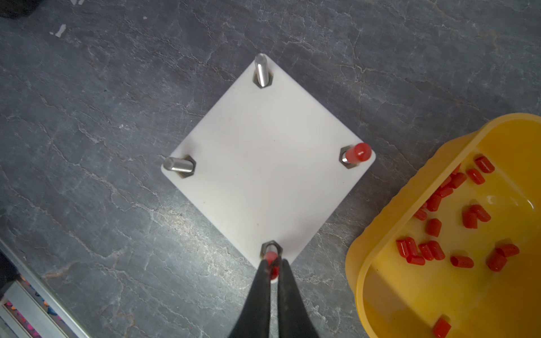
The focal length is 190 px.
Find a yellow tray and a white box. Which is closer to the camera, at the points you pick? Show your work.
Yellow tray: at (360, 263), depth: about 17.0 cm
White box: at (263, 164), depth: about 13.1 cm
Compare the depths: 13.1 < 17.0
Closer to the camera: white box
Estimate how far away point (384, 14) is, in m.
0.254
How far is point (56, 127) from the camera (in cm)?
25.0
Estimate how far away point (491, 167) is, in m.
0.224
